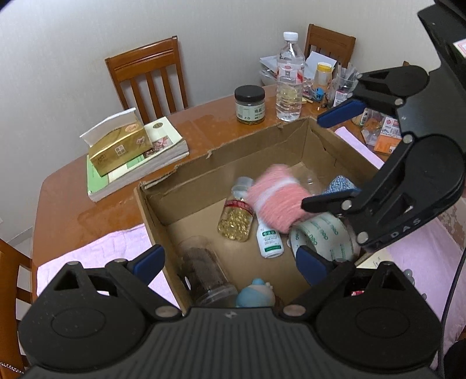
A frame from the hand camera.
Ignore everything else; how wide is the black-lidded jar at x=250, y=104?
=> 6.8cm
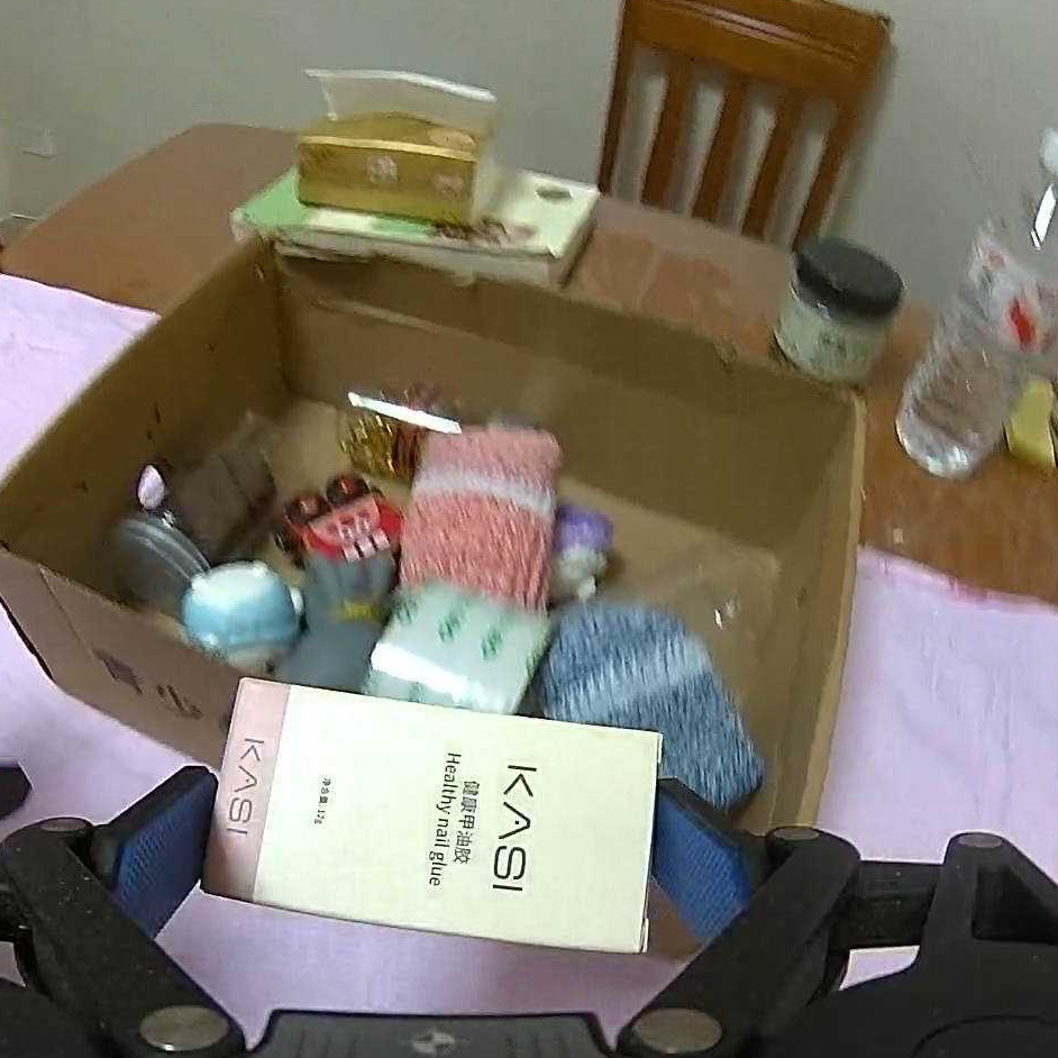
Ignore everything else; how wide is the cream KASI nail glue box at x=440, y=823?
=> 3.4cm
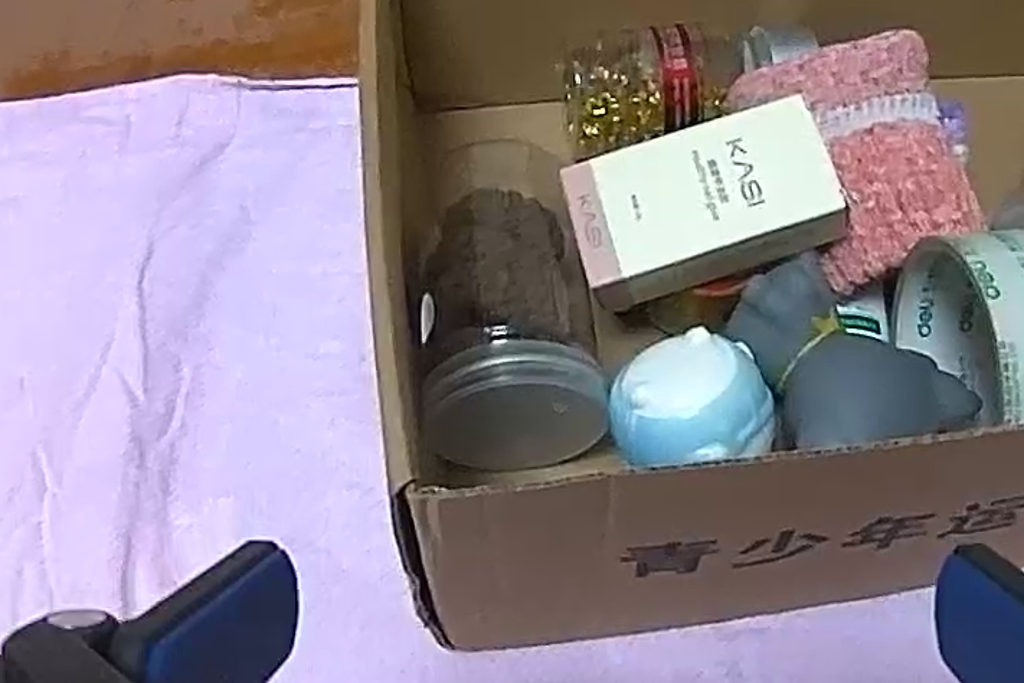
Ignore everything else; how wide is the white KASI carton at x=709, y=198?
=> 4.5cm
